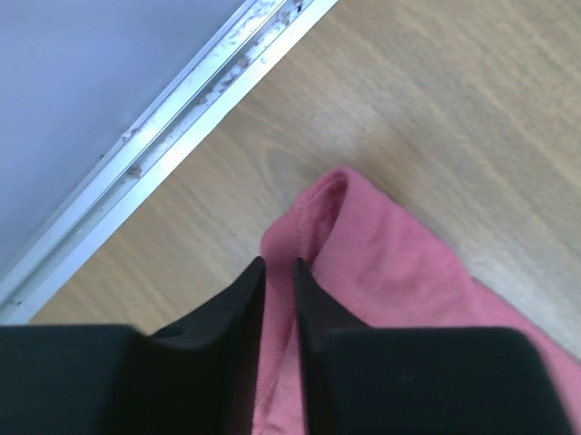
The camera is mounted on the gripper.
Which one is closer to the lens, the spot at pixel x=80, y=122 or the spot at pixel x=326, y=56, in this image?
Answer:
The spot at pixel x=326, y=56.
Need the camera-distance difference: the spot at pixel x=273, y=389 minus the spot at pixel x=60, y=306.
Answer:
Around -31 millimeters.
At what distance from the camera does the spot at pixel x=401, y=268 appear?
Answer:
Around 139 millimeters.
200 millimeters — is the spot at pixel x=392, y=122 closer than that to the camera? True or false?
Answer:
True.
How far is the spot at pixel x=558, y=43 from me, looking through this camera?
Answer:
Around 126 millimeters.
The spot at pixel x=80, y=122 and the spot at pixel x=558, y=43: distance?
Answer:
Around 201 millimeters.
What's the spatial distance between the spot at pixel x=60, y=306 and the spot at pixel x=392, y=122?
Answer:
Around 190 millimeters.
